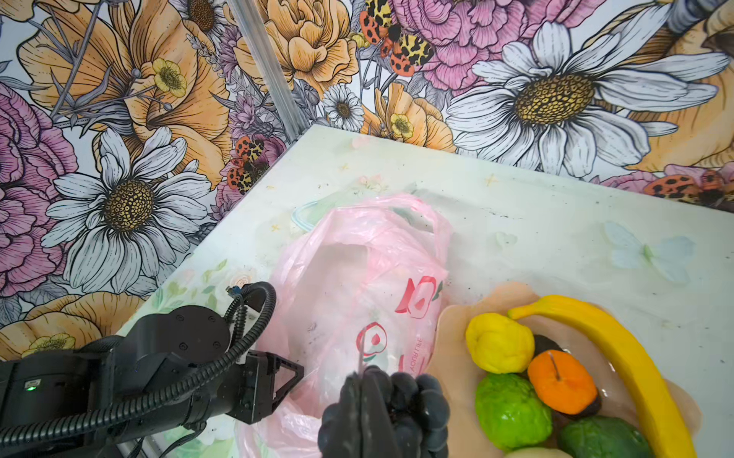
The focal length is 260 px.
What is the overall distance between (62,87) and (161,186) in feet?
0.638

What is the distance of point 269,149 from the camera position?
0.765m

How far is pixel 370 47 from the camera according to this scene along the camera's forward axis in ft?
1.684

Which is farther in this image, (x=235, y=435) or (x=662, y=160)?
(x=662, y=160)

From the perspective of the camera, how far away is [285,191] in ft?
2.092

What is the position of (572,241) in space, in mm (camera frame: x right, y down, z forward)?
(345, -1, 417)

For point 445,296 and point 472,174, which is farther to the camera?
point 472,174

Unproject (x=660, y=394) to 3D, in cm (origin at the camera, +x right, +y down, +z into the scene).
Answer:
(28.1, 13.2, 23.9)

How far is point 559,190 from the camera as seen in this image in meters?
0.471

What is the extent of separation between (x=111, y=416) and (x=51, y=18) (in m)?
0.561

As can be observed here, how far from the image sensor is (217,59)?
579 millimetres

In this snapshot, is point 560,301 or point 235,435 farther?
point 235,435

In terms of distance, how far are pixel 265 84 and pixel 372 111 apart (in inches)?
12.09

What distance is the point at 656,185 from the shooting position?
0.428 m

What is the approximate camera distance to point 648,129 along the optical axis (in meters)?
0.382

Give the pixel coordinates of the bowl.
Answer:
(452, 329)

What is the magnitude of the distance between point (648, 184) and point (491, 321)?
400 millimetres

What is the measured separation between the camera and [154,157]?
53.7cm
